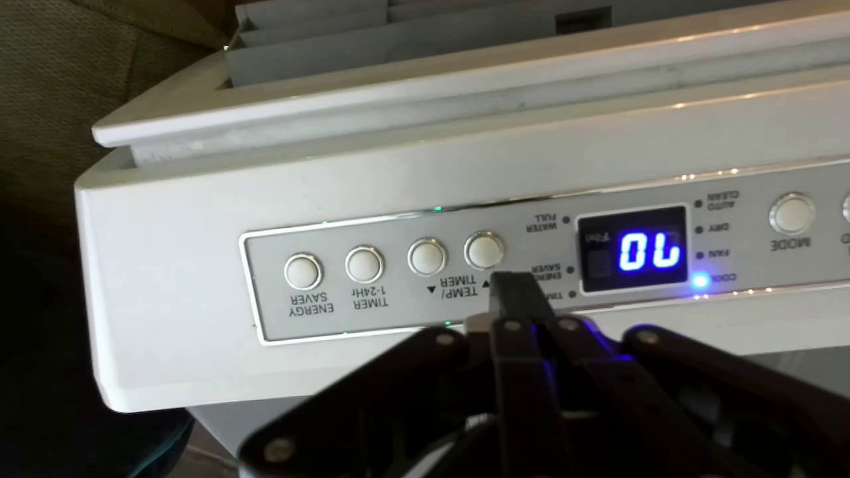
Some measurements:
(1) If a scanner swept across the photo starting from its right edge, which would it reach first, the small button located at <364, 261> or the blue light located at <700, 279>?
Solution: The blue light
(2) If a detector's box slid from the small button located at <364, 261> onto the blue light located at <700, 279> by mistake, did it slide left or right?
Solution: Right
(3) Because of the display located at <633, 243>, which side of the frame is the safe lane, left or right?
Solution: Left
